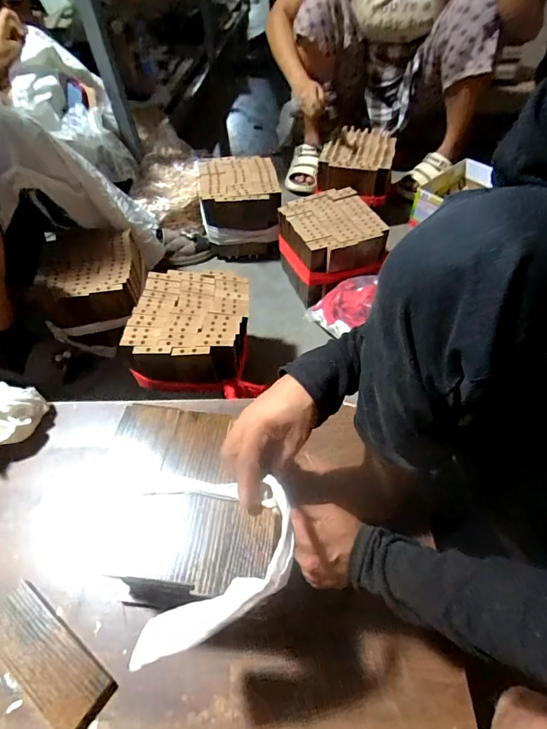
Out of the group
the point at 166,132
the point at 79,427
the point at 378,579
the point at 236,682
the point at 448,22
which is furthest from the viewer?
the point at 166,132

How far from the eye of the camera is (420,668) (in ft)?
1.45

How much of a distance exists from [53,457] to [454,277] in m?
0.64

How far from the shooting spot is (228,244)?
1.04 meters

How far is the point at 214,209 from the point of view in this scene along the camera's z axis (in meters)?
0.95

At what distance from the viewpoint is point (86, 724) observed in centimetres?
42.6

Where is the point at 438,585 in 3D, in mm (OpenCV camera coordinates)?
(144, 193, 335)

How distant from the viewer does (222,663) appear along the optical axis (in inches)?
17.95

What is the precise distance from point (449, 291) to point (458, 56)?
111.0cm

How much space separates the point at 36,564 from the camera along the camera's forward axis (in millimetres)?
516

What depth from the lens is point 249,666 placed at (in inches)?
17.80

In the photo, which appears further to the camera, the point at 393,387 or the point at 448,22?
the point at 448,22

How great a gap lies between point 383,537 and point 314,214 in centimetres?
73.1

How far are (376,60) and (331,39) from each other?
0.16m

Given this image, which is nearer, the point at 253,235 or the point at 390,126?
the point at 253,235

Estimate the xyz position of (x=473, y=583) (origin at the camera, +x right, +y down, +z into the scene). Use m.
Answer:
(0.164, 0.180, 0.315)

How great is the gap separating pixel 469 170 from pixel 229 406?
1062 mm

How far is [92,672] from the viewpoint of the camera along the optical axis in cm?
44.3

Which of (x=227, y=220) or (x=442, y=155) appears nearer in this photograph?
(x=227, y=220)

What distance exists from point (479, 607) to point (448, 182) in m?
1.20

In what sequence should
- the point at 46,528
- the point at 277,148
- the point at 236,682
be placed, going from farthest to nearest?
the point at 277,148, the point at 46,528, the point at 236,682

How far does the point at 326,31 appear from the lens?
1.03m

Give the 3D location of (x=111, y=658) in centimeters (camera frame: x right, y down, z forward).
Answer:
(-19.3, 35.0, 45.6)
